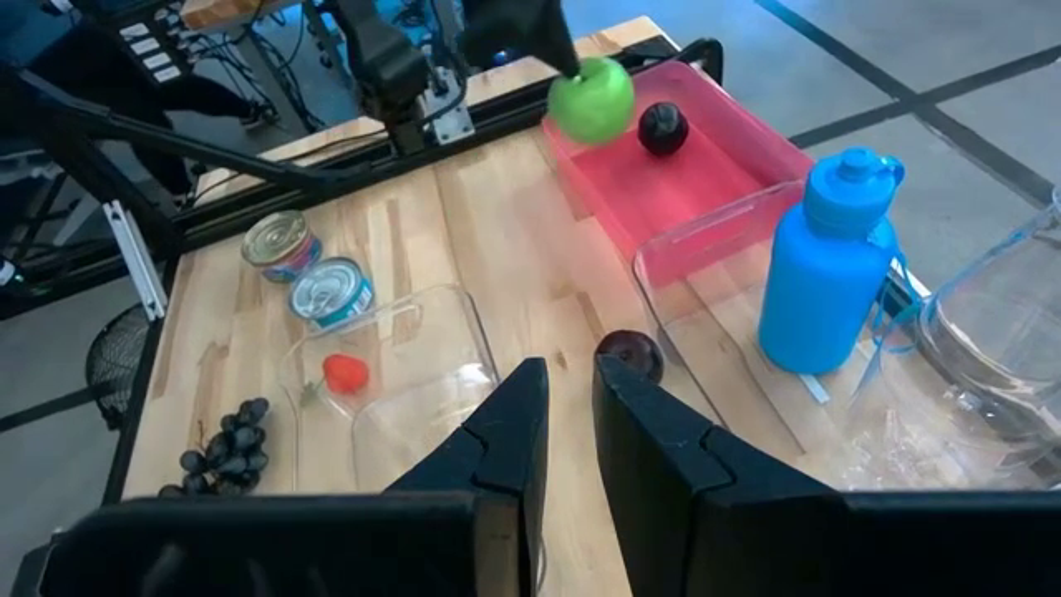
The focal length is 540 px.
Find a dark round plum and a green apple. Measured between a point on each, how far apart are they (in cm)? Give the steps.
Dark round plum: pixel (660, 125), depth ≈ 60.8 cm
Green apple: pixel (591, 98), depth ≈ 48.5 cm
Difference across the image ≈ 9.4 cm
Depth difference = 60.8 - 48.5 = 12.3 cm
Total distance = sqrt(difference across the image^2 + depth difference^2) = sqrt(9.4^2 + 12.3^2) = 15.5 cm
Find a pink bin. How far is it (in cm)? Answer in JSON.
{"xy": [642, 191], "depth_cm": 61.5}
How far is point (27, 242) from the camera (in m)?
2.50
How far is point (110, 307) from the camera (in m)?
2.11
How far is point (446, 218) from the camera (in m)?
0.67
